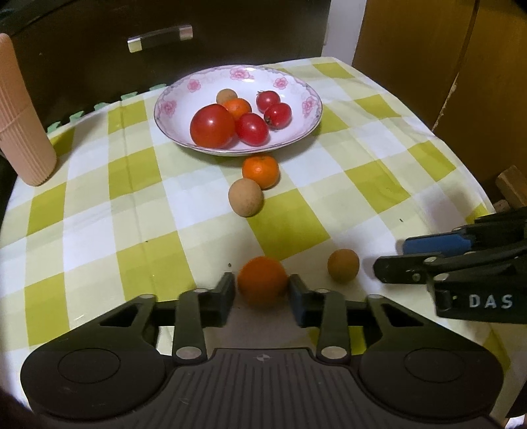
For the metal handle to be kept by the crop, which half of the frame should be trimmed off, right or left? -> Right
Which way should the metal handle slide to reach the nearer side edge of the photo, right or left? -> Left
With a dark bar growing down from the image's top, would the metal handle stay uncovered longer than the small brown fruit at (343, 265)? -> No
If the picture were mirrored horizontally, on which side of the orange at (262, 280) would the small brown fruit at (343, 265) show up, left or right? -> Left
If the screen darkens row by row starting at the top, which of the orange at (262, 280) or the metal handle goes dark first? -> The metal handle
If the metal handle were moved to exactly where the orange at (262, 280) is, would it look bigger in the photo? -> Yes
